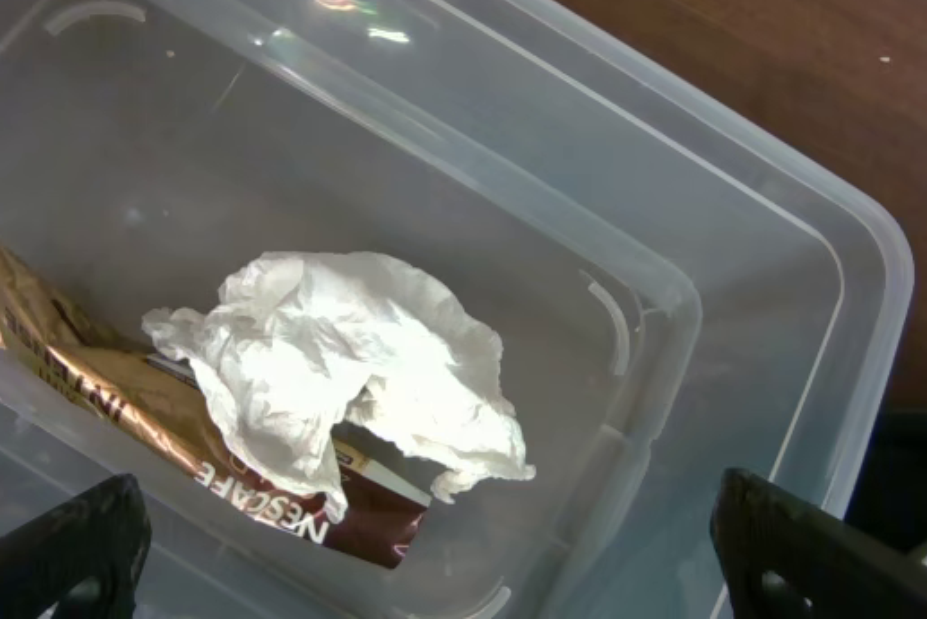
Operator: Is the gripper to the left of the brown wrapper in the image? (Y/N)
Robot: N
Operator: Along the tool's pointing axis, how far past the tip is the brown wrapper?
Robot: 9.4 centimeters
